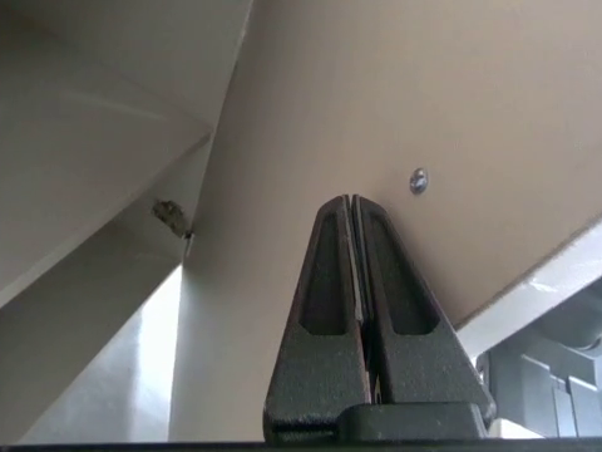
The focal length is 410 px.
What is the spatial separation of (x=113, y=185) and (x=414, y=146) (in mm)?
343

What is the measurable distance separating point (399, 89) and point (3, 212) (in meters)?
0.34

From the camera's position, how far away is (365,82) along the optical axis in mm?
155

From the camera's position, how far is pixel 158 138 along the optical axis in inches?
17.92

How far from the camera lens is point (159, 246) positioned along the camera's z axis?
65.9 centimetres

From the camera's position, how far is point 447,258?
11.2cm

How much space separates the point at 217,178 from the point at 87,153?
0.13m

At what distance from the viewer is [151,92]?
49.7 cm

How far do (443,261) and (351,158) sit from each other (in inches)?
2.30

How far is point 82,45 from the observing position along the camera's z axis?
490mm

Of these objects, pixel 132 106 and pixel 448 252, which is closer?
pixel 448 252

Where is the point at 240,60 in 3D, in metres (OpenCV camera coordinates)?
(-0.063, -0.173, 0.433)

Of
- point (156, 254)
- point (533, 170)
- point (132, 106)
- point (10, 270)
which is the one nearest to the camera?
point (533, 170)

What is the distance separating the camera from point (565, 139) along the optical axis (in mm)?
86

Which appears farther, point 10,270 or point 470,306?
point 10,270

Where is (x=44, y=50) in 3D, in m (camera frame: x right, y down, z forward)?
(-0.287, -0.196, 0.472)

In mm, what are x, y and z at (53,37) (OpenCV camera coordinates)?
(-289, -221, 492)

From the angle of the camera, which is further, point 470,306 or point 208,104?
point 208,104

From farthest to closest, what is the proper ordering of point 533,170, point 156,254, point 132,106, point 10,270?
point 156,254 → point 132,106 → point 10,270 → point 533,170

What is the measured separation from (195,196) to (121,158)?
0.16m

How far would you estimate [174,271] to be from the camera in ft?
2.18

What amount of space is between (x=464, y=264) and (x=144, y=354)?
679 millimetres

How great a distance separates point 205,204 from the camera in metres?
0.50
